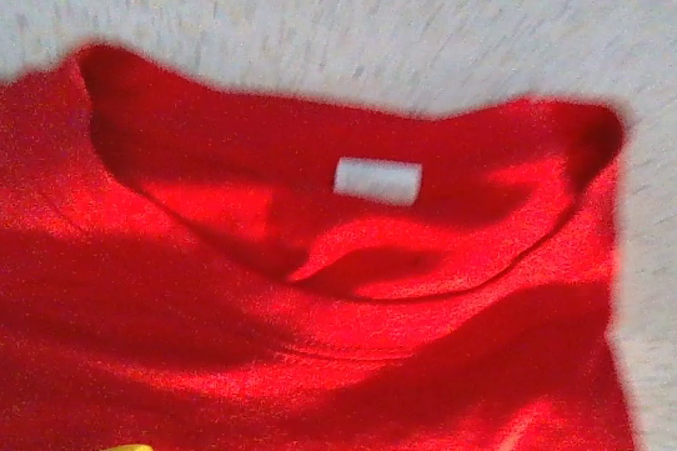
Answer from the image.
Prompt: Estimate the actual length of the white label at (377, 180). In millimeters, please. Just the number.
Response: 26

